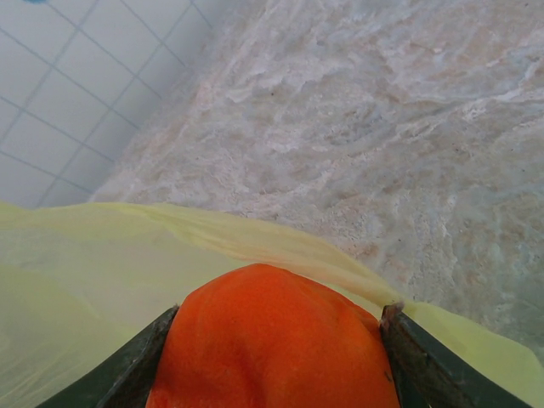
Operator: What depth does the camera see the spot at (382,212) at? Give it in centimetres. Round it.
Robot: 30
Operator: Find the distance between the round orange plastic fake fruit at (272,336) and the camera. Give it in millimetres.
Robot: 76
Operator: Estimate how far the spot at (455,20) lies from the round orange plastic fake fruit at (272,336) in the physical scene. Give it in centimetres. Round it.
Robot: 39
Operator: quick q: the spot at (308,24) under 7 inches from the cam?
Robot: no
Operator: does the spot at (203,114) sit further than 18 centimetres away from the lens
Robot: yes
